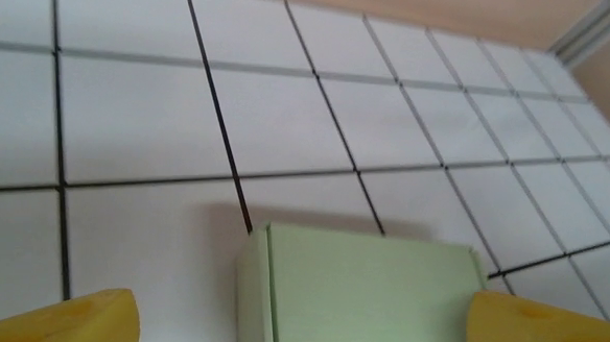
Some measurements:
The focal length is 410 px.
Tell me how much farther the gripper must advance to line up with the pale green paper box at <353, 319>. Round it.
Approximately 8 centimetres.
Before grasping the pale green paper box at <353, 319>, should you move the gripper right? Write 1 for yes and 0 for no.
1
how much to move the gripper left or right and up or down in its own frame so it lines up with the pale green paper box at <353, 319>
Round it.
3 centimetres right; 9 centimetres down.
